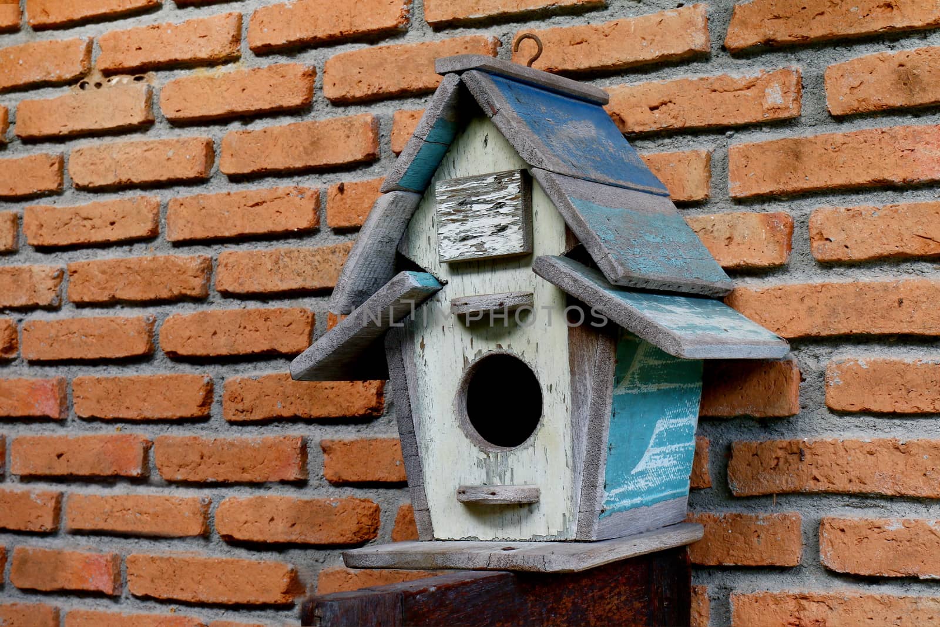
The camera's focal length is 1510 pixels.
The breadth of the white painted birdhouse wall near <474, 342> is about 0.104 meters.
Based on the photo, the length of the birdhouse roof is estimated at 0.303 meters.
Between the brick near <706, 101> and the birdhouse base platform, the greater distance from the camera belongs to the brick.
The width across the wooden birdhouse works out to 0.307 meters.
The camera sees the birdhouse roof at a depth of 1.012 meters.
Along its longest axis, the birdhouse base platform measures 0.238 meters.
The span of the white painted birdhouse wall near <474, 342> along its longest direction is 0.290 meters.
